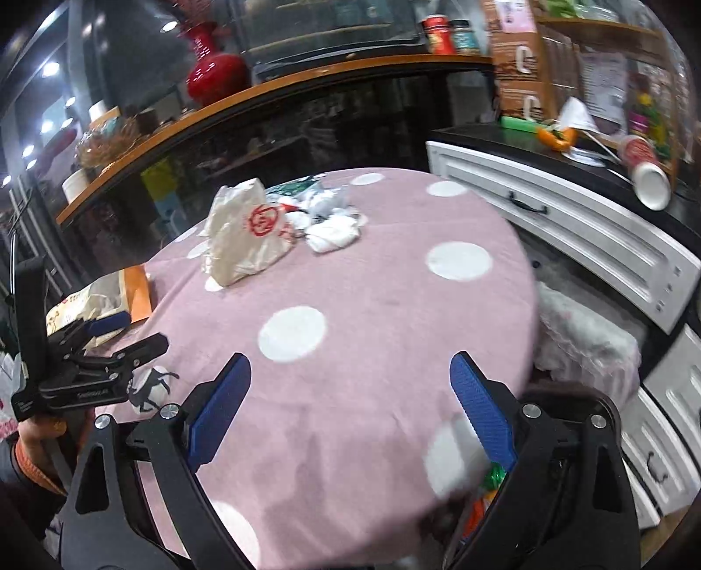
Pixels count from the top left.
Question: The point at (567, 349) or the point at (206, 121), farther from camera? Answer in a sentence.
Answer: The point at (206, 121) is the more distant one.

Question: Checking: how far is the point at (567, 349) from the point at (401, 255), in inches? Tell me briefly.
Answer: About 18 in apart.

Question: Say which is nearer to the lens: the point at (167, 367) or the point at (416, 85). Answer in a sentence.
Answer: The point at (167, 367) is closest.

